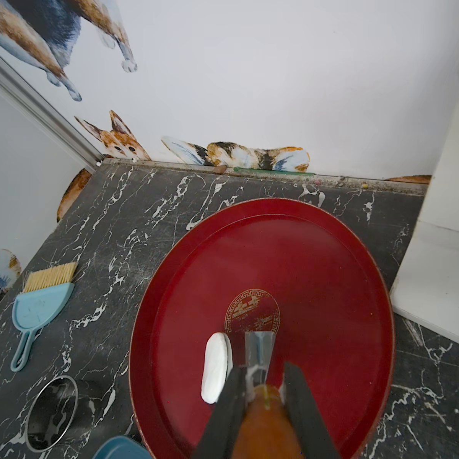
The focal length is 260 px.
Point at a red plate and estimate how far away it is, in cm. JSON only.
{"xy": [278, 247], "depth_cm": 35.3}
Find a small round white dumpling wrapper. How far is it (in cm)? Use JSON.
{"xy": [217, 360], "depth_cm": 26.8}
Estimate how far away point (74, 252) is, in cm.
49.2
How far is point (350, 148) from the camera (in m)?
0.355
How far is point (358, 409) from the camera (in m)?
0.236
